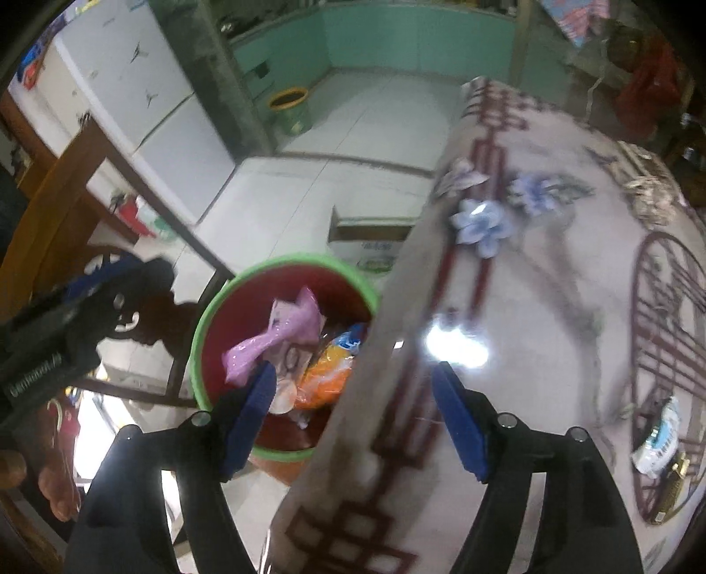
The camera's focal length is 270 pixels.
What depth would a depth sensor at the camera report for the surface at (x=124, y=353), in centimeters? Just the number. 108.4
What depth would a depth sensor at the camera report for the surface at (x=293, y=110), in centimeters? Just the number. 133.0
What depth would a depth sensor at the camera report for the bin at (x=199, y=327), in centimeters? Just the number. 30.6
